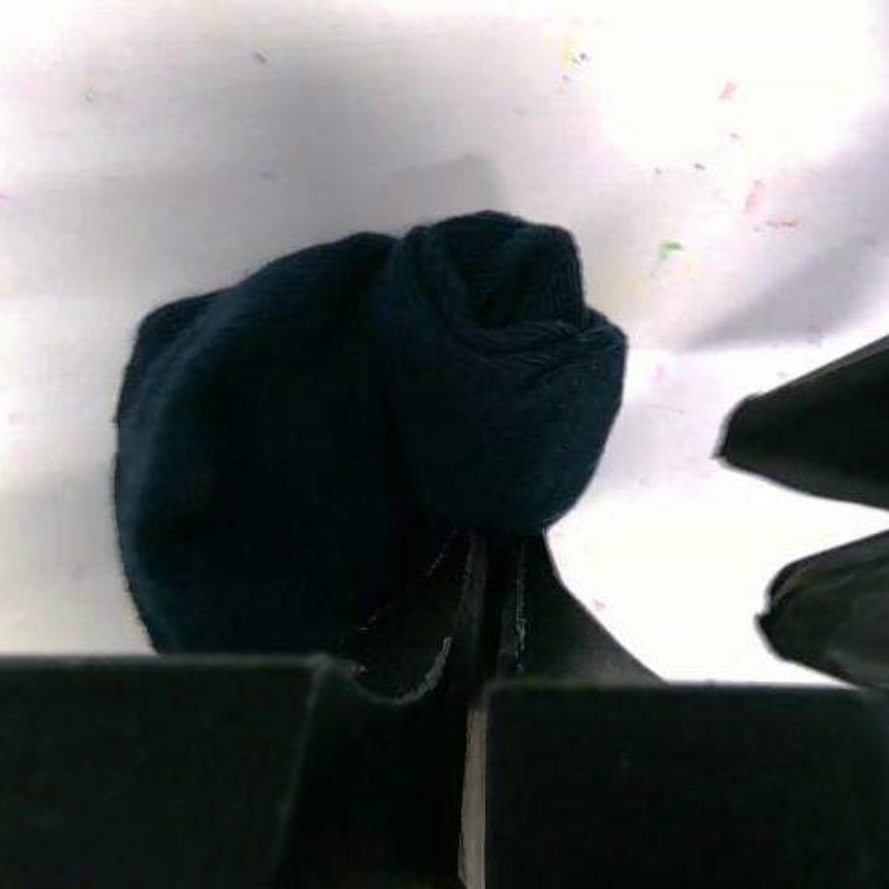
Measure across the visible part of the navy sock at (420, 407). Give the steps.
Physical span ≈ 8.8 cm
Edges: (116, 532), (615, 327)
Apparent span = √((615 − 116)² + (532 − 327)²) = 539 px
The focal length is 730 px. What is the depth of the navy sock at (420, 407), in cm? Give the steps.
Distance = focal length × physical span ÷ apparent span = 730 × 8.8 ÷ 539 = 11.9 cm
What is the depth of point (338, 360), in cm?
11.9
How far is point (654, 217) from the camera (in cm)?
16.9
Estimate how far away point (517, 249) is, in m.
0.122
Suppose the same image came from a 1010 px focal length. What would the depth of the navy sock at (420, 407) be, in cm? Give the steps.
Distance = focal length × physical span ÷ apparent span = 1010 × 8.8 ÷ 539 = 16.5 cm
